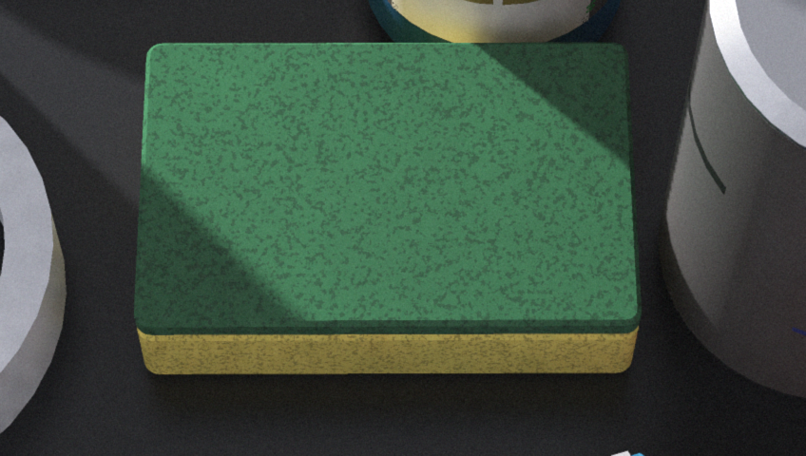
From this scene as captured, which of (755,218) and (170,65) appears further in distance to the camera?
(170,65)

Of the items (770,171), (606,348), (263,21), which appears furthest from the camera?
(263,21)

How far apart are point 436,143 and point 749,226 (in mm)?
82

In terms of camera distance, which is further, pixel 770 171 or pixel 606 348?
pixel 606 348

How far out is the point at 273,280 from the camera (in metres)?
0.526

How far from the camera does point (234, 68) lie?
0.549 metres

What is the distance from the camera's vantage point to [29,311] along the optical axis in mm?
526

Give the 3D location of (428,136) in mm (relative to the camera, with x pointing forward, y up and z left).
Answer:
(542, 20, -5)

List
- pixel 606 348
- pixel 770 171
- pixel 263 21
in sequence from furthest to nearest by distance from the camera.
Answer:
pixel 263 21 > pixel 606 348 > pixel 770 171

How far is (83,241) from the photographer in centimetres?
56.1

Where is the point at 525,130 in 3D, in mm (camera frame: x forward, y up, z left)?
(542, 21, -27)

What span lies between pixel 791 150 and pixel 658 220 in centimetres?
11.0

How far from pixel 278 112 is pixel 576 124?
0.065 meters

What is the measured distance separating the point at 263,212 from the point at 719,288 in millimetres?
98

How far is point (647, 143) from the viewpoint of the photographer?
0.573 m

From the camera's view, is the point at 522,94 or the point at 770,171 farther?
the point at 522,94

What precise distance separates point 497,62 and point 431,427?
0.269ft

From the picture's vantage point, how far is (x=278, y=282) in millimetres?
526

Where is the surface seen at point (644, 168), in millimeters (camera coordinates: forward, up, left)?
(570, 14, -55)

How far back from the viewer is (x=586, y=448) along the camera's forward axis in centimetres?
53.8

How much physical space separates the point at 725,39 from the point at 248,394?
0.144m

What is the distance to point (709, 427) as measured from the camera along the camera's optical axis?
54.1cm

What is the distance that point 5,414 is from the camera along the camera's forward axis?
535 mm
